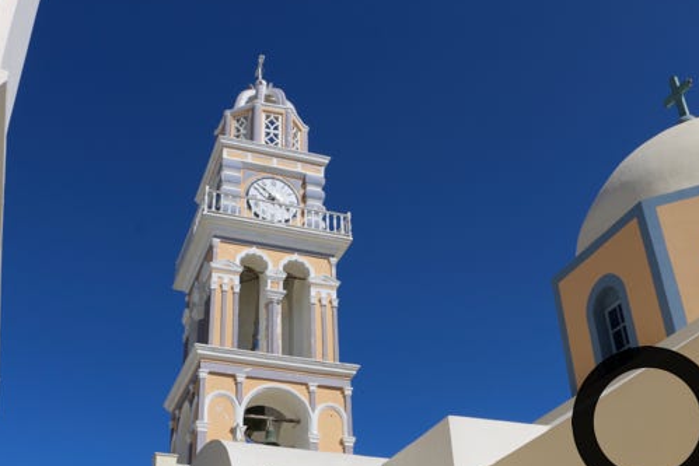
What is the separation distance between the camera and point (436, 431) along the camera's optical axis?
335 inches

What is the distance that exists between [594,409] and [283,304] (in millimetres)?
12195

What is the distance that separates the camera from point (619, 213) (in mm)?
10431

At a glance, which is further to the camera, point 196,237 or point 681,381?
point 196,237

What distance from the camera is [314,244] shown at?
17207mm

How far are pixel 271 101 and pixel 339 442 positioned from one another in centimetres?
951

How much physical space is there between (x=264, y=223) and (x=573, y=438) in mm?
11682

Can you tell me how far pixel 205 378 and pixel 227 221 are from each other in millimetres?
3471

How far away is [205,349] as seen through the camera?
48.3 feet

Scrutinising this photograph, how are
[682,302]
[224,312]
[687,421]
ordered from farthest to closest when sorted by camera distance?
[224,312], [682,302], [687,421]

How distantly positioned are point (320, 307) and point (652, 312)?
27.3 feet

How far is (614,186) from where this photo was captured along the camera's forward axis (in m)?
10.8

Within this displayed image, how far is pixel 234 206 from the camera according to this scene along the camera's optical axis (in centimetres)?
1704

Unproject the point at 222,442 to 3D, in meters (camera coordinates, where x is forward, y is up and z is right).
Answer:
(8.44, -2.25, -1.37)

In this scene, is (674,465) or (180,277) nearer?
(674,465)

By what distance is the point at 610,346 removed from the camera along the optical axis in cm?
1004

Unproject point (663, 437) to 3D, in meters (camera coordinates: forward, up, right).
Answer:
(4.89, -1.22, 1.86)

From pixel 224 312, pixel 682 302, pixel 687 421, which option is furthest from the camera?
pixel 224 312

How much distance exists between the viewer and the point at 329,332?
16436 millimetres

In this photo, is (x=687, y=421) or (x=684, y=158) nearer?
(x=687, y=421)

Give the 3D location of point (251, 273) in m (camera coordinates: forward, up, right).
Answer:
(17.61, -0.90, -2.19)

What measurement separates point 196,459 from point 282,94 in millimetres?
13253

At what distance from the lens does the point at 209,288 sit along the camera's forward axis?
1587cm
